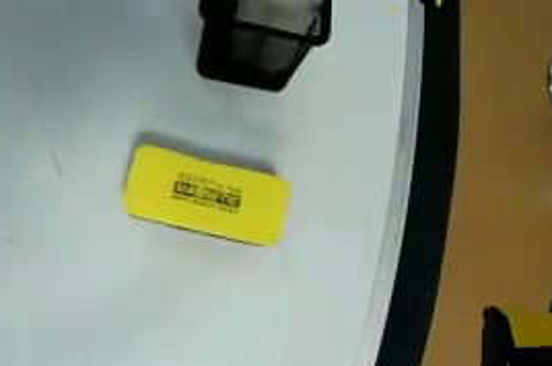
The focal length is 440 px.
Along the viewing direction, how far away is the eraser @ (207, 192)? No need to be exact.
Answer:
~29cm
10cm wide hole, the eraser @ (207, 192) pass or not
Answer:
Yes
